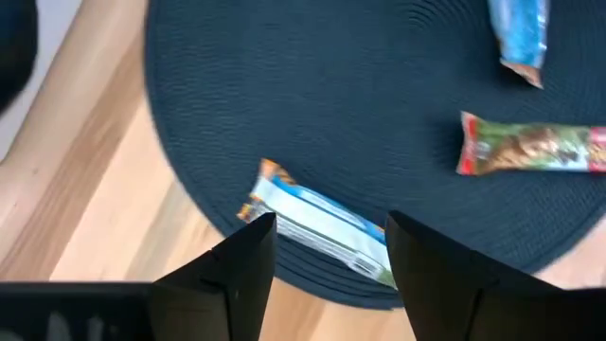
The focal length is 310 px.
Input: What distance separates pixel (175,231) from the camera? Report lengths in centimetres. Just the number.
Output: 21.5
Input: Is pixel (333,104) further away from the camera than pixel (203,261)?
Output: yep
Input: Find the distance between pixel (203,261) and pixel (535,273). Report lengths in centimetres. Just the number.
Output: 25.5
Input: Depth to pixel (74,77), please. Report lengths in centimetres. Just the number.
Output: 21.5
